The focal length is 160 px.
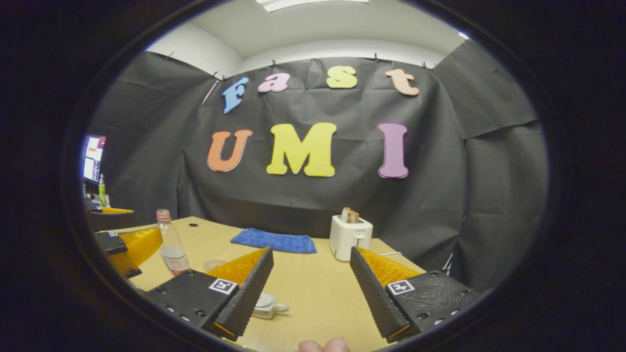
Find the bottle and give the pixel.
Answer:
(172,243)

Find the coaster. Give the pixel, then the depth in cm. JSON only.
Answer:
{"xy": [213, 264], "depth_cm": 33.9}

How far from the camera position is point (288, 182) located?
30.13 inches

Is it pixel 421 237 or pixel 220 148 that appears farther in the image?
pixel 220 148

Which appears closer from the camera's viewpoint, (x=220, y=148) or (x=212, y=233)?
(x=212, y=233)

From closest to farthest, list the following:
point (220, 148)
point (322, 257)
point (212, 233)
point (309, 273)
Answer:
point (309, 273), point (322, 257), point (212, 233), point (220, 148)

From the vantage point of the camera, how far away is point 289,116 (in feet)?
2.636

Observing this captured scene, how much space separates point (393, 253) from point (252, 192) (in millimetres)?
760

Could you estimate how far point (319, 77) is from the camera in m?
0.824

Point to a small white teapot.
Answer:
[268, 305]

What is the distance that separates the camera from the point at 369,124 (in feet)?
2.317

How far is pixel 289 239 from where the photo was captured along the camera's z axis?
65.5 cm

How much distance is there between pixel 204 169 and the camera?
2.720 ft

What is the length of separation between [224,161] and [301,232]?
0.655 metres

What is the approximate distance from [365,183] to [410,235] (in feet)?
1.305

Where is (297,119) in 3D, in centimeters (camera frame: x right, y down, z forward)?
(-9.8, -37.7, 79.1)

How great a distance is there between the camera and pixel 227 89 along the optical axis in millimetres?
956

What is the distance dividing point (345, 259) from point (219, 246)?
1.597 feet

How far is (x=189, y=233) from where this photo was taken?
0.499 m

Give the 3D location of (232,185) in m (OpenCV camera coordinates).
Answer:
(-0.475, 0.035, 0.795)
